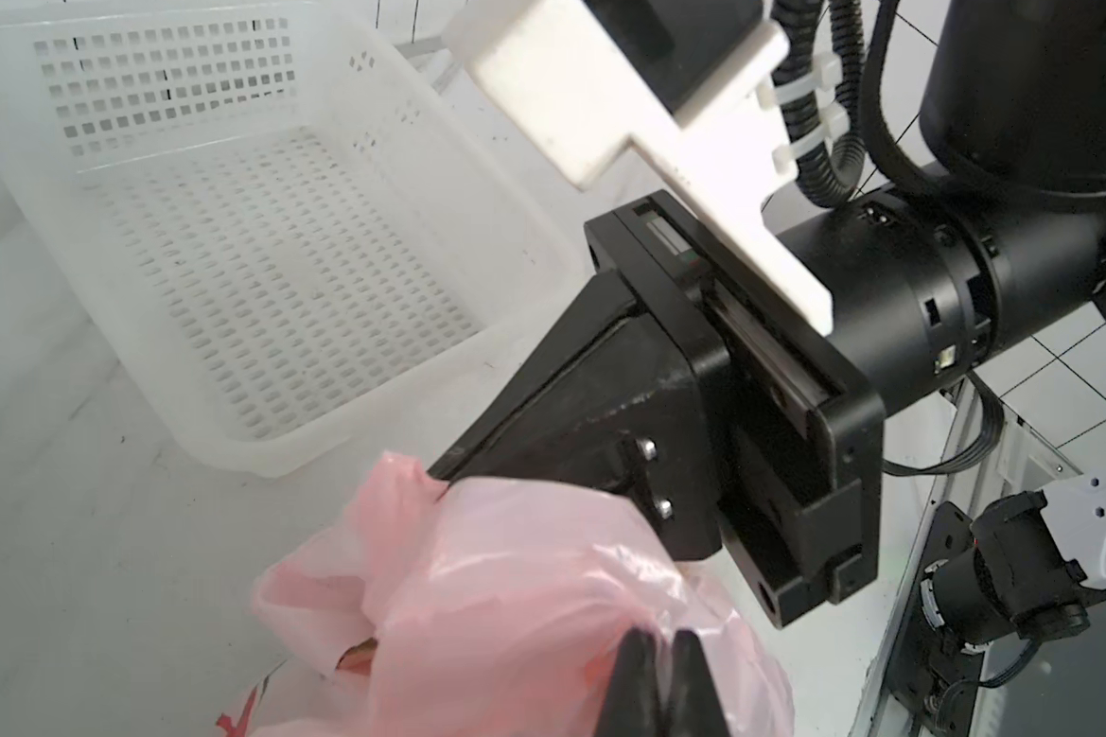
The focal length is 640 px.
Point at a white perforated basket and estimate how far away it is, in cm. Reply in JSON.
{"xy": [303, 254], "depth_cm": 49.2}
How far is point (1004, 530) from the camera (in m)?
0.468
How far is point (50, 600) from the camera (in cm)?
32.2
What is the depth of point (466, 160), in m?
0.496
